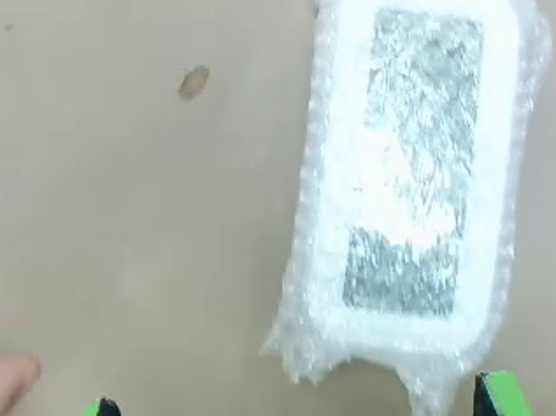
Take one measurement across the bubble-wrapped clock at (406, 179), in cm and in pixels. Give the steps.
Physical size ≈ 8.0 cm
Endpoints: (302, 161), (516, 198)
Size in the image = √((516 - 302)² + (198 - 161)²) = 217 px
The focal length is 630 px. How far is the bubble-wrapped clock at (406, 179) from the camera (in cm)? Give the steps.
Depth = focal length · physical size / size in the image = 630 · 8.0 / 217 = 23.2 cm
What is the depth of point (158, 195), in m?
0.281
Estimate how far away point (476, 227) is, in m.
0.220
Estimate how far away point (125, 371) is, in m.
0.288
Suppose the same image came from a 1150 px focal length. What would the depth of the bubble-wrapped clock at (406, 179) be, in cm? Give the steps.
Depth = focal length · physical size / size in the image = 1150 · 8.0 / 217 = 42.4 cm
